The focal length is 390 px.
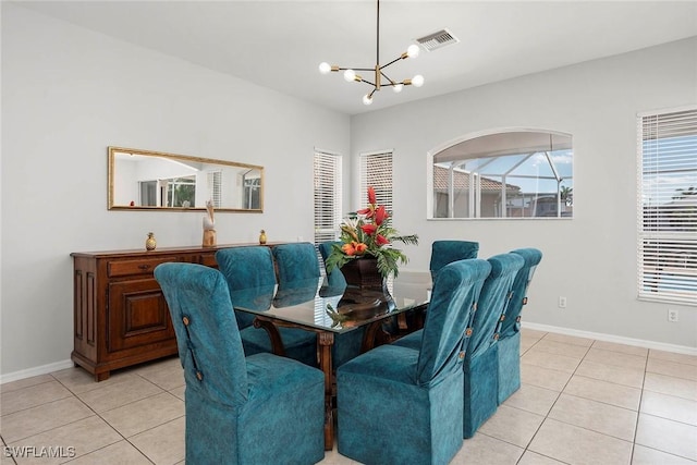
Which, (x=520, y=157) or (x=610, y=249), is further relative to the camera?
(x=520, y=157)

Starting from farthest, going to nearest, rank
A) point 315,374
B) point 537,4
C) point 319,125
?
point 319,125 > point 537,4 > point 315,374

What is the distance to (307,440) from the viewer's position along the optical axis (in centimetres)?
194

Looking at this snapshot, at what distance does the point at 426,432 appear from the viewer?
1.81m

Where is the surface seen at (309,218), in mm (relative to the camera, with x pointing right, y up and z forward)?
(-572, 210, 5719)

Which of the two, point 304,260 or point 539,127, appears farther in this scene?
point 539,127

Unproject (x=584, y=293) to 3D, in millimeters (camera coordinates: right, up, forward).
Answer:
(2625, -679, 4301)

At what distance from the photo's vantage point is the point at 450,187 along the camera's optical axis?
5492 millimetres

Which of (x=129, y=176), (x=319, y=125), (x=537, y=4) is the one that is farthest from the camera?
(x=319, y=125)

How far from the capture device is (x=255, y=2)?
311cm

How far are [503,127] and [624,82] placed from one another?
49.9 inches

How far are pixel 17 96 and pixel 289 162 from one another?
9.62 feet

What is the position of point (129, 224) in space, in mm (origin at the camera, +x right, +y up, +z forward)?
(-2147, 75, 3779)

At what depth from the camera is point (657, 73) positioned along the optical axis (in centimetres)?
387

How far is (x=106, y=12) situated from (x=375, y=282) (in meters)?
3.17

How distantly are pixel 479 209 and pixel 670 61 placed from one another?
7.87ft

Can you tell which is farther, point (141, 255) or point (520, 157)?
point (520, 157)

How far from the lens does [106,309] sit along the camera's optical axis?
3135mm

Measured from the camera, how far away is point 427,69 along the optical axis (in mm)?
4414

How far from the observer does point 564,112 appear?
441 centimetres

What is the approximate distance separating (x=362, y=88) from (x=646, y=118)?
125 inches

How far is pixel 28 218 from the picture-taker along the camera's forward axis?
3.19 meters

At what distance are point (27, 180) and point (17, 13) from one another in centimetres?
135
